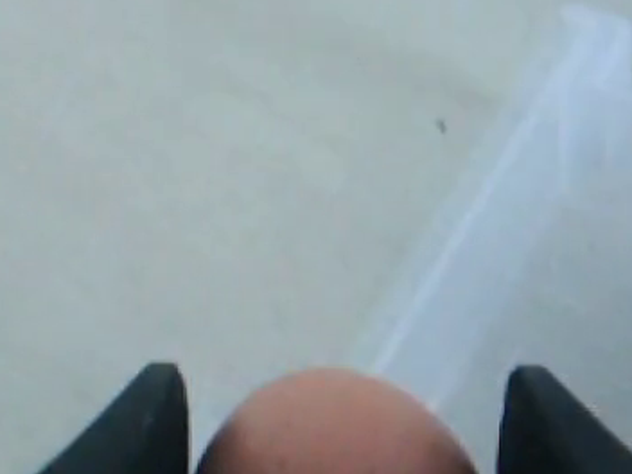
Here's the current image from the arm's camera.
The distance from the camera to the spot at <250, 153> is 340 mm.
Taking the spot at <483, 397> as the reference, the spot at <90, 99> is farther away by 93 mm.
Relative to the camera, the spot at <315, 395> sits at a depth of 108 mm.
